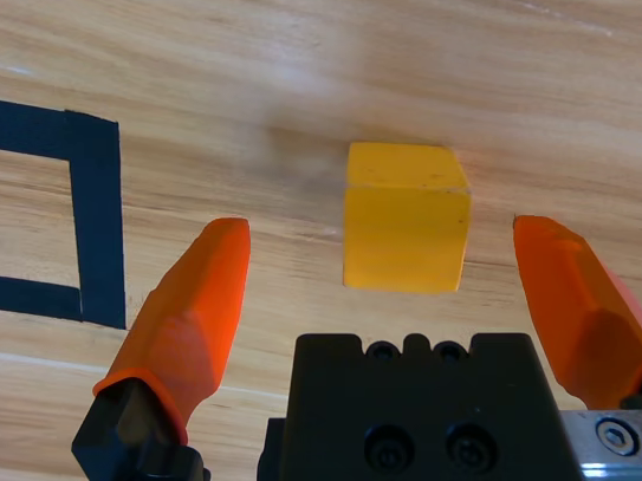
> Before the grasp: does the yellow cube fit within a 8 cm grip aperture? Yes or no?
Yes
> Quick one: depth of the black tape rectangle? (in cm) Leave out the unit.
18.9
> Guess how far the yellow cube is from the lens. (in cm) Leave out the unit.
14.3
